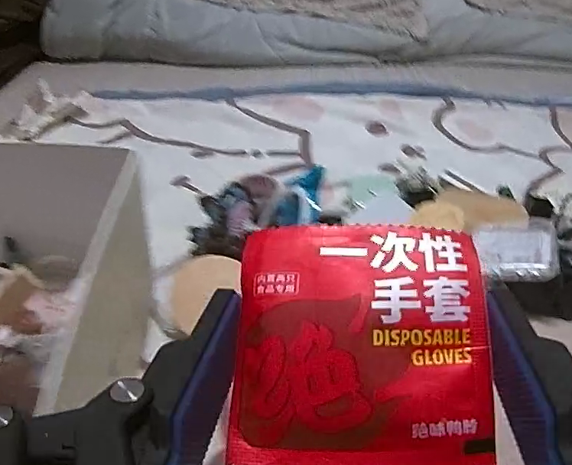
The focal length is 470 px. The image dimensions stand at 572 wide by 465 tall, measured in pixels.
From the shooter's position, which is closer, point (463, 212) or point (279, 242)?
point (279, 242)

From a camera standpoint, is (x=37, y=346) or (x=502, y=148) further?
(x=502, y=148)

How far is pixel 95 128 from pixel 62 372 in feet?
1.562

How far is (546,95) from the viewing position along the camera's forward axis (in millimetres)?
718

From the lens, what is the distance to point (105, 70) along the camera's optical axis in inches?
30.97

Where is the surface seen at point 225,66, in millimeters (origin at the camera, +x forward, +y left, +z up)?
(816, 117, 297)

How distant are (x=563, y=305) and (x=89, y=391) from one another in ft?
1.043

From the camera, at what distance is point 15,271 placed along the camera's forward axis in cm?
25.7

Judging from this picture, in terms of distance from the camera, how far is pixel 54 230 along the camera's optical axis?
0.321 metres

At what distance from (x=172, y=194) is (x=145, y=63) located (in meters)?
0.476

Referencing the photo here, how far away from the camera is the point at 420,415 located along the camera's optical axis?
0.324ft

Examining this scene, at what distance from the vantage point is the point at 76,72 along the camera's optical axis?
770mm

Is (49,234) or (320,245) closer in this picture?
(320,245)

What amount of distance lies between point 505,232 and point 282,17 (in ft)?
2.077

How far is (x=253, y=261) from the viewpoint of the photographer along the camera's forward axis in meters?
0.124

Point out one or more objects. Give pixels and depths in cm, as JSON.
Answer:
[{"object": "red glove packet", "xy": [362, 343], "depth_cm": 10.8}]

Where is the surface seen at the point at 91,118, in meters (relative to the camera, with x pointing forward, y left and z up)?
(0.579, 0.264, 0.144)

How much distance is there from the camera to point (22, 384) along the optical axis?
217mm
